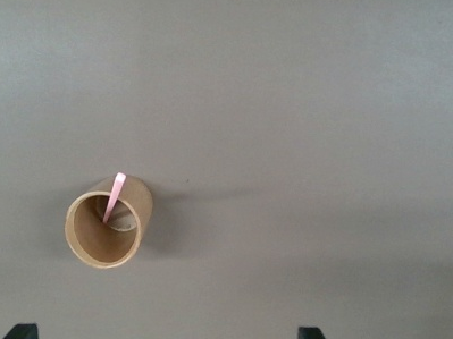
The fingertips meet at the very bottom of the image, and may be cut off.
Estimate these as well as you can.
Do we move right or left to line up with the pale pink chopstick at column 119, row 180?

left

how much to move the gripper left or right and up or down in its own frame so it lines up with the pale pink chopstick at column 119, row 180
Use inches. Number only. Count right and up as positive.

-2.2, 1.3

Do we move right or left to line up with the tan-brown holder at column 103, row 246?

left

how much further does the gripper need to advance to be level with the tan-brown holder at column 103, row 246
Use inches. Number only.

13.1

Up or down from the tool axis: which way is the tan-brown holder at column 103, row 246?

down

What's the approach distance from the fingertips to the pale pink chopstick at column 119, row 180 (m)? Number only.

0.210

